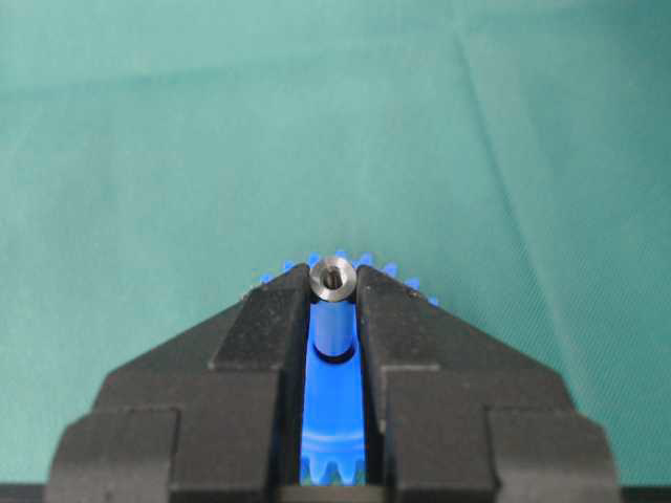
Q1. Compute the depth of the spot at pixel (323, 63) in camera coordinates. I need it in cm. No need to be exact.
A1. That's 32 cm.

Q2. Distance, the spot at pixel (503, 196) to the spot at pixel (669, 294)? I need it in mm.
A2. Somewhere around 75 mm.

